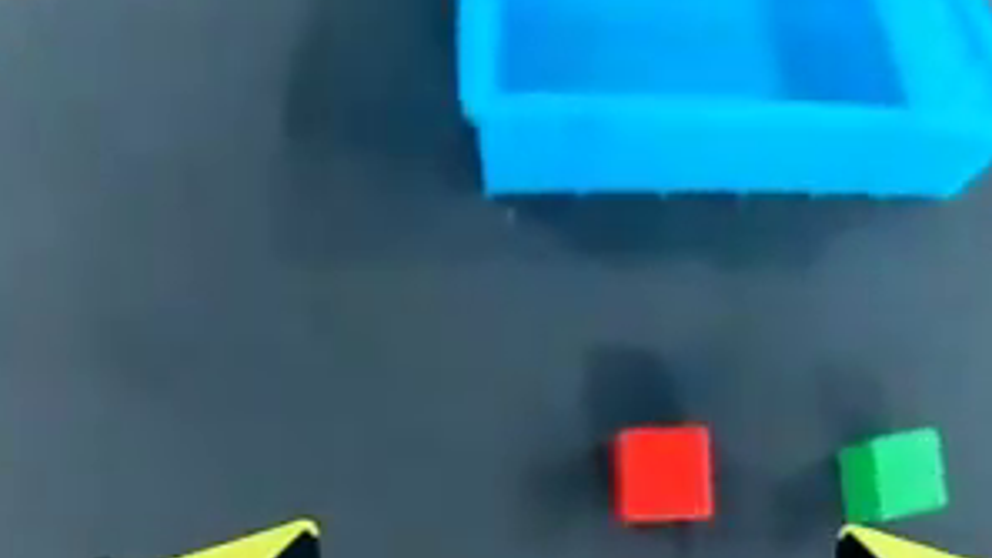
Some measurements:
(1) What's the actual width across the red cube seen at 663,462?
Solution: 0.032 m or so.
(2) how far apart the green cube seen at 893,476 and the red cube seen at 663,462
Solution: I get 0.087 m.
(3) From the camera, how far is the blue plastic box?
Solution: Roughly 0.332 m from the viewpoint.
